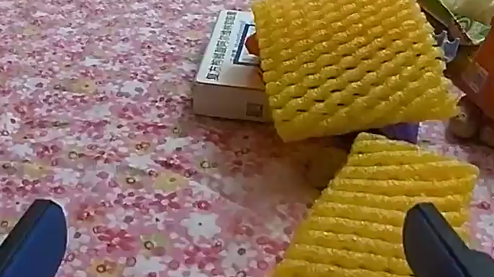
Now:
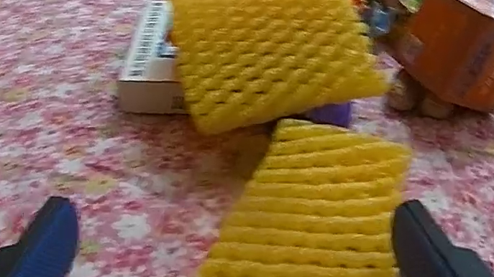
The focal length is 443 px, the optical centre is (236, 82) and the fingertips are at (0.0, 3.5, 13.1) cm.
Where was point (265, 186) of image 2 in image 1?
[343, 194]
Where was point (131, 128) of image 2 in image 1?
[202, 130]
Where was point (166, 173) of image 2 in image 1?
[237, 176]
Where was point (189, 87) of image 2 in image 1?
[272, 93]
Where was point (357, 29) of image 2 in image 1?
[433, 53]
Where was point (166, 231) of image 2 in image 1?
[237, 232]
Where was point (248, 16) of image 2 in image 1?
[332, 31]
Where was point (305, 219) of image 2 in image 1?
[380, 228]
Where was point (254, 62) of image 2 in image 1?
[336, 74]
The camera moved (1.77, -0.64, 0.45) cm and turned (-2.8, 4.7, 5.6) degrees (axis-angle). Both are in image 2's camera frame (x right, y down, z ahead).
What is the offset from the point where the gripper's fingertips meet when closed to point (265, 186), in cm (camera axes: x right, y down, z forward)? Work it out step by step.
In image 1: (343, 194)
Lens distortion: too large to triangulate
Depth ~ 14.0 cm
Right of the camera = (x - centre x) * depth / focal length = (265 - 236) * 14.0 / 443 = 0.9 cm
Down from the camera = (y - centre y) * depth / focal length = (186 - 82) * 14.0 / 443 = 3.3 cm
Offset = (right, down, depth) - fingertips = (0.9, 3.3, 14.0) - (0.0, 3.5, 13.1) = (0.9, -0.2, 0.9) cm
Between the fingers? maybe
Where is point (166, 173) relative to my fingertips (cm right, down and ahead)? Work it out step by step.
In image 1: (237, 176)
Lens distortion: small
Corrected for the turn = (237, 176) rotated by (2.8, -4.7, -5.6) degrees = (209, 155)
Disparity in x = 209 - 166 = 43 px
Pixels from centre = 209 - 236 = -27 px
Depth = (focal length * move right - pixels from centre * move ahead) / disparity = (443 * 1.77 - (-27) * 0.45) / 43 = (784.11 - (-12.15)) / 43 = 796.26 / 43 = 18.5 cm
Right of the camera = (x - centre x) * depth / focal length = (166 - 236) * 18.5 / 443 = -2.9 cm
Down from the camera = (y - centre y) * depth / focal length = (173 - 82) * 18.5 / 443 = 3.8 cm
Offset = (right, down, depth) - fingertips = (-2.9, 3.8, 18.5) - (0.0, 3.5, 13.1) = (-2.9, 0.3, 5.4) cm
Between the fingers? no
